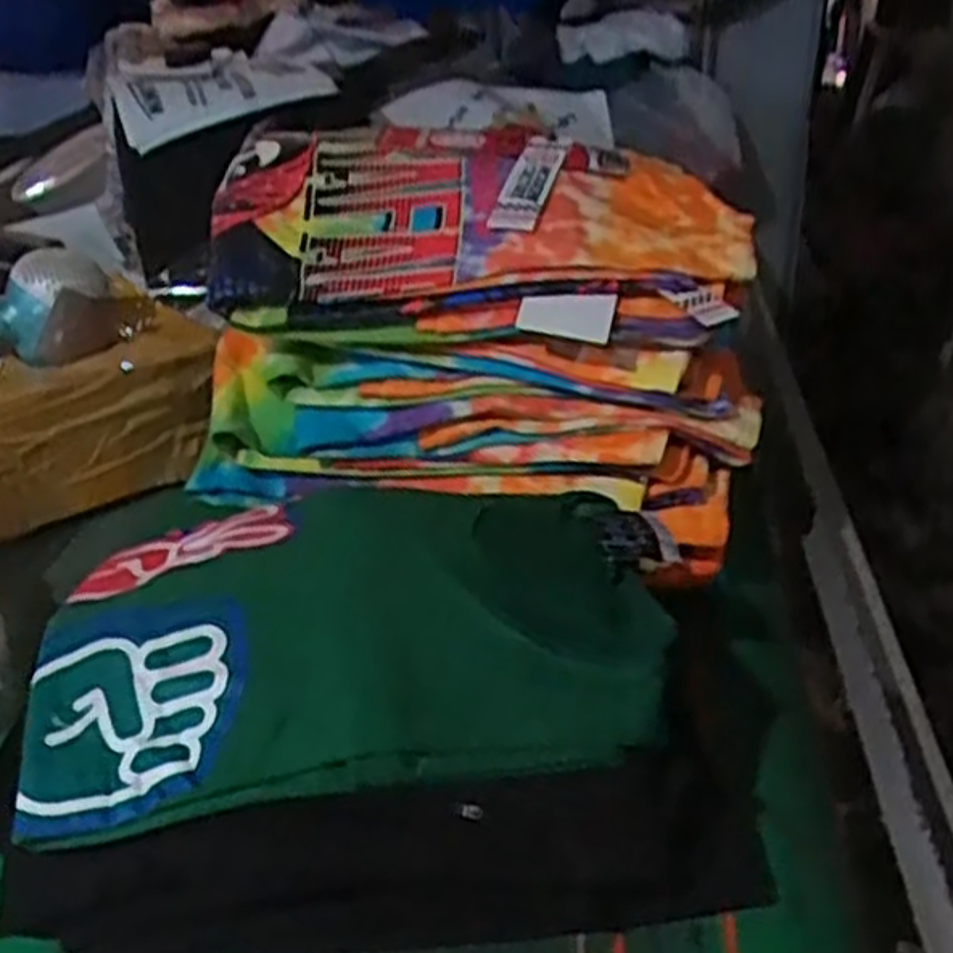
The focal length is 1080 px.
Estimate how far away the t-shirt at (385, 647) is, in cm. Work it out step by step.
Edge pixels: (24, 720), (672, 618)
Actual size ~ 31.5 cm
Size in the image = sqrt((672 - 24)**2 + (720 - 618)**2) = 656 px
Depth = focal length * actual size / size in the image = 1080 * 31.5 / 656 = 51.9 cm
